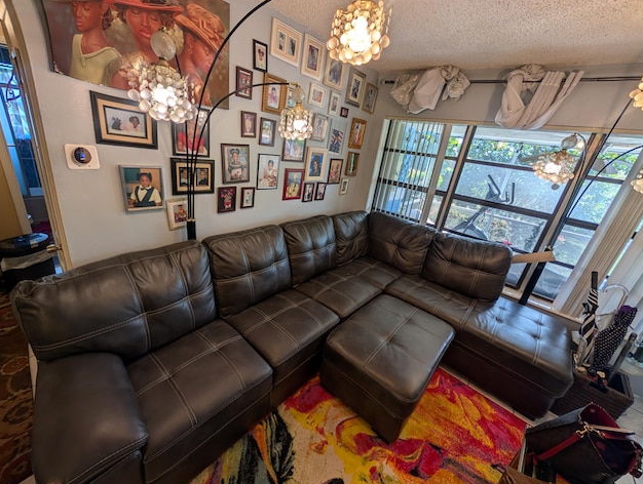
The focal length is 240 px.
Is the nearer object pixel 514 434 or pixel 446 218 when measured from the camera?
pixel 514 434

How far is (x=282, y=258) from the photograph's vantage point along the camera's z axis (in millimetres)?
1938

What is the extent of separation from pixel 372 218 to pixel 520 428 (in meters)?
2.05

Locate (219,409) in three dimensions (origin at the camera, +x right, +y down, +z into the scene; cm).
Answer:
(-45, 73, 106)

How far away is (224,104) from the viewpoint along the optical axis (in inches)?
63.4

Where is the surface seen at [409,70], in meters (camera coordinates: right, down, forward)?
(0.89, -1.76, 2.52)

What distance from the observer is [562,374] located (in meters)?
1.50

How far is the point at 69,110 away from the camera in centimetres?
111

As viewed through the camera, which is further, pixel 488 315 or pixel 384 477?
pixel 488 315

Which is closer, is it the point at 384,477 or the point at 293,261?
the point at 384,477

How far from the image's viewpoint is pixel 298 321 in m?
1.59

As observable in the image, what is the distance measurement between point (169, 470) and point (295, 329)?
0.80 metres

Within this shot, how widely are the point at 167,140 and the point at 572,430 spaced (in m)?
2.35

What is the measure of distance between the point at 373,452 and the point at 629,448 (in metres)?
1.03

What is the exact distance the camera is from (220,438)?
1141mm

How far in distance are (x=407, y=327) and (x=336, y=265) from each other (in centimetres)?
97

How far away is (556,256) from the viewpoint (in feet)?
7.72

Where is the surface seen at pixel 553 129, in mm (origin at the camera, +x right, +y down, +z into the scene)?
(1937, -942, 2073)

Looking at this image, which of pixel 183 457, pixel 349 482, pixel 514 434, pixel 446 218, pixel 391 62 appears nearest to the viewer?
pixel 183 457

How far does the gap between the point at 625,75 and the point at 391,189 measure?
1.93m

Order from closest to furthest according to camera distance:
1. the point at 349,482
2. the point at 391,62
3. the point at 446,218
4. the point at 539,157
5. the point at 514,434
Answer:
the point at 349,482, the point at 514,434, the point at 539,157, the point at 391,62, the point at 446,218

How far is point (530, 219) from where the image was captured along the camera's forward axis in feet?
7.91

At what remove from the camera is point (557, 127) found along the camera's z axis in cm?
205
